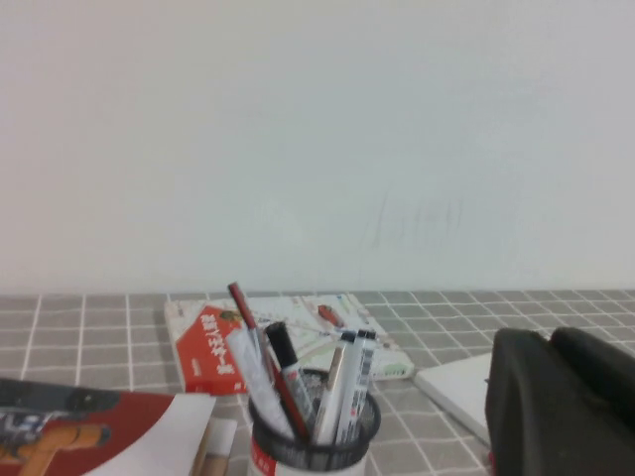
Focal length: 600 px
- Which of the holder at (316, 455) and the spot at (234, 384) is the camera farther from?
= spot at (234, 384)
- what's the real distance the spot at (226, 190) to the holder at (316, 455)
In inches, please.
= 16.7
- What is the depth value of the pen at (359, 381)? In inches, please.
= 16.6
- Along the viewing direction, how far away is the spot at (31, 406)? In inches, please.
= 20.1
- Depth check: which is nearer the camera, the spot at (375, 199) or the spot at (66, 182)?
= spot at (66, 182)
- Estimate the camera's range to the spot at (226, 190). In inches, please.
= 28.9
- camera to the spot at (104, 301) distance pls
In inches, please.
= 28.4
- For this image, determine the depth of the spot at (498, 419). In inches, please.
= 4.5
